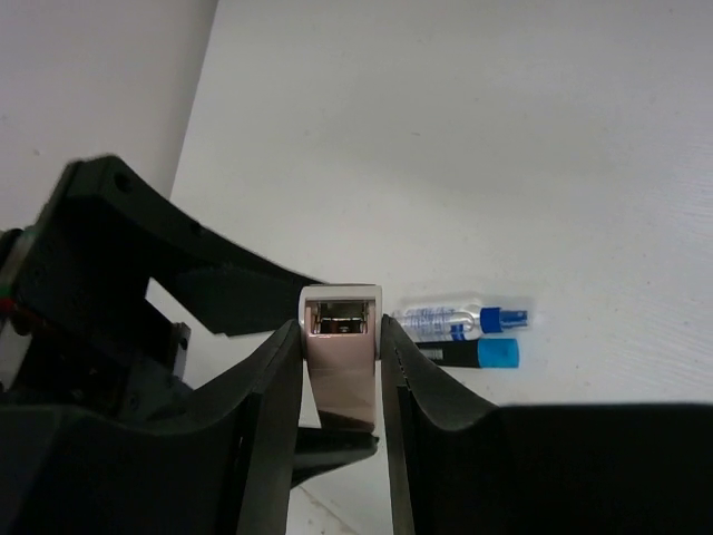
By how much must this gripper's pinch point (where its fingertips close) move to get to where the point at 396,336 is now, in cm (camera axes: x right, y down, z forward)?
(1.5, -0.1, -2.8)

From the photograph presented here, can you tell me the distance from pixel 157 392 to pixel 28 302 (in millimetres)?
64

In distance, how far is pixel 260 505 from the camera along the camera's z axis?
7.5 centimetres

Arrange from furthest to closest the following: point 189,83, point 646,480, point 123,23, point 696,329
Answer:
point 189,83 → point 123,23 → point 696,329 → point 646,480

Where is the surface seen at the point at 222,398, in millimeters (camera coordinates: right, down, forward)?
(-25, 24, 81)

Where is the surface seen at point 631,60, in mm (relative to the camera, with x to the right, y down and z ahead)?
(216, -166, 345)

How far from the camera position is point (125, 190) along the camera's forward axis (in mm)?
158

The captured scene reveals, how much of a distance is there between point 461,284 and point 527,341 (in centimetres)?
7.8

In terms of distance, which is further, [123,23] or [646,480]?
[123,23]

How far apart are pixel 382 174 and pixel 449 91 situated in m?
0.105

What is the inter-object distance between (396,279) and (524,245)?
13.2 cm

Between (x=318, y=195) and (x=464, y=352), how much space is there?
9.80 inches

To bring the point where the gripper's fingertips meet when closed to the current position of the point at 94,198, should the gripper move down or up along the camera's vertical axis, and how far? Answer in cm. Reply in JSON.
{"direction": "up", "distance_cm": 4.3}

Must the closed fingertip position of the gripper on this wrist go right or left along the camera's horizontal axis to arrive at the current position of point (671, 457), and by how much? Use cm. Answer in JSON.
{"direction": "right", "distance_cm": 2.7}

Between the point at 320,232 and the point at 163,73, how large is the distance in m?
0.378

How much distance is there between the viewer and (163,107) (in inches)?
26.37

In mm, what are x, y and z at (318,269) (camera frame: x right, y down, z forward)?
(-48, -2, 517)

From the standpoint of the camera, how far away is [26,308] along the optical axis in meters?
0.124

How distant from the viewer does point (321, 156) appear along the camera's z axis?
0.519m

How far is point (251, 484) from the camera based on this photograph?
68 millimetres

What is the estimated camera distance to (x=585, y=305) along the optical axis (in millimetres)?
357

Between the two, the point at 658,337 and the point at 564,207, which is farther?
the point at 564,207

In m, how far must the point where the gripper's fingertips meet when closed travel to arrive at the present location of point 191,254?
0.067

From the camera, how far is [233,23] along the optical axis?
61.7 cm

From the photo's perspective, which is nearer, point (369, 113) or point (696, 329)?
point (696, 329)

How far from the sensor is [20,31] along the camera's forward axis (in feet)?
1.695

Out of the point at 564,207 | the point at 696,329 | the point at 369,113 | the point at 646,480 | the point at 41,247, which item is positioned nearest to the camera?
the point at 646,480
